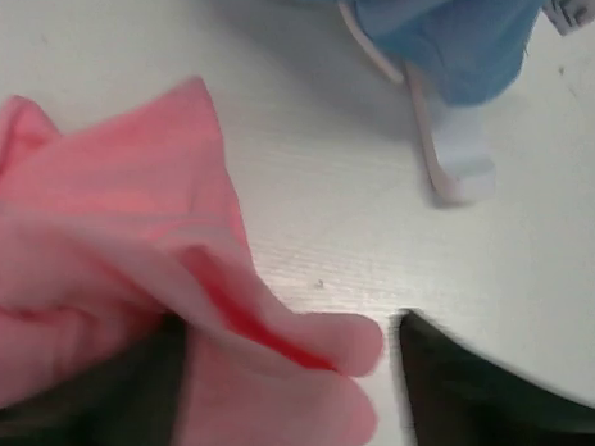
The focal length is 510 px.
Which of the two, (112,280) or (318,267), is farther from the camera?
(318,267)

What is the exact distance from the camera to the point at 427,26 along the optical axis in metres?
0.22

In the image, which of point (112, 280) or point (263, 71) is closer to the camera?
point (112, 280)

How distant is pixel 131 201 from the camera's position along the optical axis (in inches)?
9.38

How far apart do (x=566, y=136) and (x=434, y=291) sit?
0.13 meters

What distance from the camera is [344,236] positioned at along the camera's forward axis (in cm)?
28.2

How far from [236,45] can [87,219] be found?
13.9 cm

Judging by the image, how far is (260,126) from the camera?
0.29 m

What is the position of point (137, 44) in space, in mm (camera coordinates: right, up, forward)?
(-92, 103, 293)

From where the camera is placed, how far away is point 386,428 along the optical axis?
0.26 metres

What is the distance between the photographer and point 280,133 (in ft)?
0.95

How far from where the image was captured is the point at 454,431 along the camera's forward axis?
3.77 inches

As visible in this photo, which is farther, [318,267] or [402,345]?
[318,267]

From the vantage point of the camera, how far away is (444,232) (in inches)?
11.32

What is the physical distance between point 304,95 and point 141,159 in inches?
4.05

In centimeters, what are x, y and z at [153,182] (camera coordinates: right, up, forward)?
(-7.0, 1.9, 24.5)

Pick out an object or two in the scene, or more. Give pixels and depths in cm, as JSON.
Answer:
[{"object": "t-shirt", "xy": [99, 263], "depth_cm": 20.4}]

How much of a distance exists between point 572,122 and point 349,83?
0.14 meters
